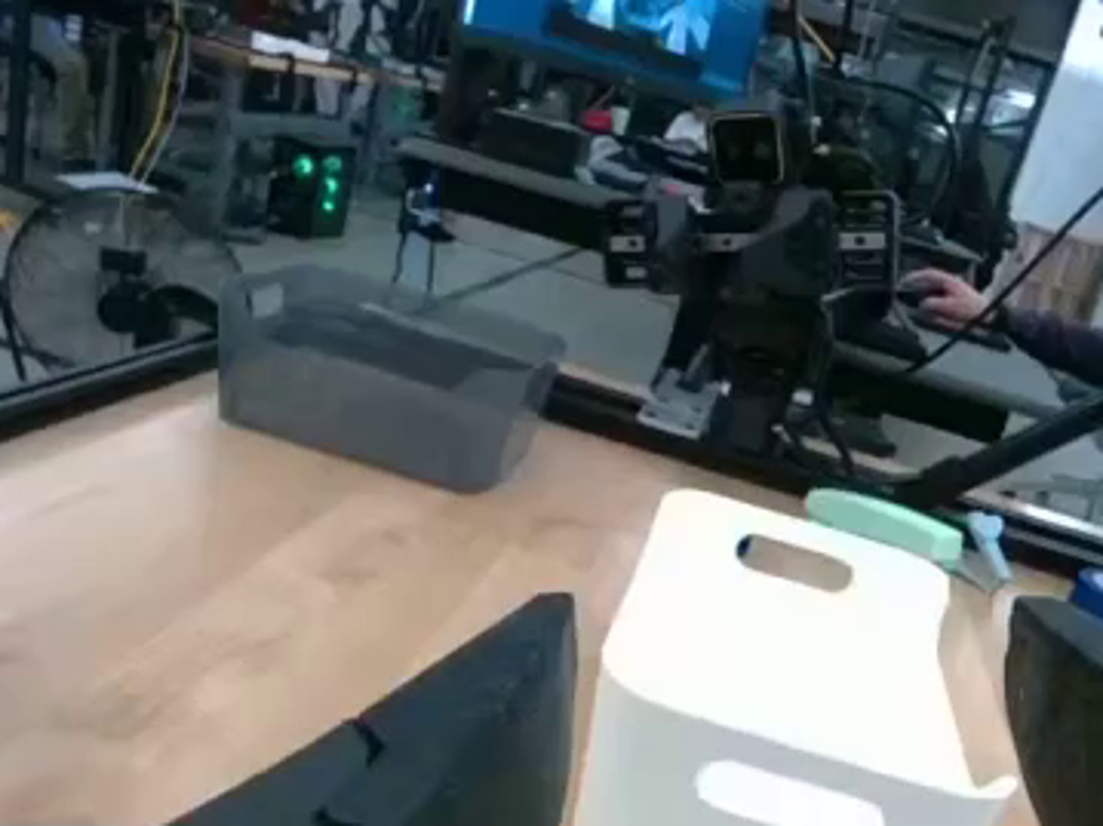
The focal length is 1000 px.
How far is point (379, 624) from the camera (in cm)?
45.3
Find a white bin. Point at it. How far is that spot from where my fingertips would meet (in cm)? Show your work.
Where the fingertips would meet: pixel (785, 627), depth: about 11.0 cm
White bin: pixel (785, 809), depth: about 31.7 cm
Ahead = object depth - fingertip depth = 31.7 - 11.0 = 20.7 cm
Right of the fingertips: about 1.9 cm
Down from the fingertips: about 9.5 cm
Total distance = sqrt(ahead^2 + right^2 + down^2) = sqrt(20.7^2 + 1.9^2 + 9.5^2) = 22.9 cm
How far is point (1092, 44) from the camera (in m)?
3.997
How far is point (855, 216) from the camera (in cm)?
58.9
